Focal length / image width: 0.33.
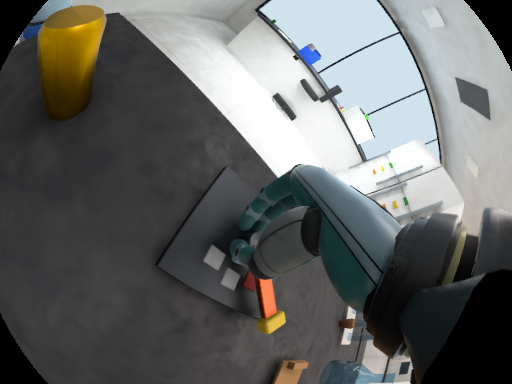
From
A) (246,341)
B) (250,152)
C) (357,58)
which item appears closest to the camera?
(246,341)

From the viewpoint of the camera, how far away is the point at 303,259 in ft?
0.290

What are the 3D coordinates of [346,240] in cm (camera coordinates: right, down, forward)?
(3.7, 2.0, 6.1)

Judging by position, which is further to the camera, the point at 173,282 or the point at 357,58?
the point at 357,58

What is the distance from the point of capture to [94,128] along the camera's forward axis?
0.390 ft

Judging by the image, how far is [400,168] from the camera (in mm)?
1876

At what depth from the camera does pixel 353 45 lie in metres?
2.018

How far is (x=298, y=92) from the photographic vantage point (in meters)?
2.225

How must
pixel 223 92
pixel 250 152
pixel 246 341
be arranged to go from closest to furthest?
pixel 246 341 < pixel 250 152 < pixel 223 92

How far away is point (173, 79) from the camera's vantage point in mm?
217

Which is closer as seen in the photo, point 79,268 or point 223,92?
point 79,268

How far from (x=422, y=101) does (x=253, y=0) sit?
415.4 cm

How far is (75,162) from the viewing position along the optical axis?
9.9 centimetres

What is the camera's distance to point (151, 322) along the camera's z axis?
4.31 inches

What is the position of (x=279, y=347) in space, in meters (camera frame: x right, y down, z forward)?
(0.039, 0.260, 0.199)

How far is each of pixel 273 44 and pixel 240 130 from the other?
1601mm

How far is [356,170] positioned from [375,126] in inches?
58.04

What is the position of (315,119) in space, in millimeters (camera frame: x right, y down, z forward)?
(945, -1151, 2431)

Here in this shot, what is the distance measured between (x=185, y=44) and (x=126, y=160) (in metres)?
2.212

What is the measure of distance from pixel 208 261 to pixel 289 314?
193 millimetres

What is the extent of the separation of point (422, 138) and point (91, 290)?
16.286 ft

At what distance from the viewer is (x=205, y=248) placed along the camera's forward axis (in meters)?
0.172
